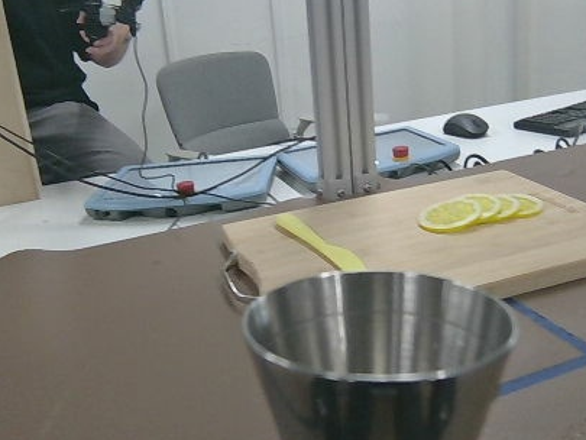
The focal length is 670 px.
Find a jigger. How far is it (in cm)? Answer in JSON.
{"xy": [378, 365], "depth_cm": 14.7}
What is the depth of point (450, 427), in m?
0.11
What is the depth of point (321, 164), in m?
0.71
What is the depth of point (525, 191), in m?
0.67
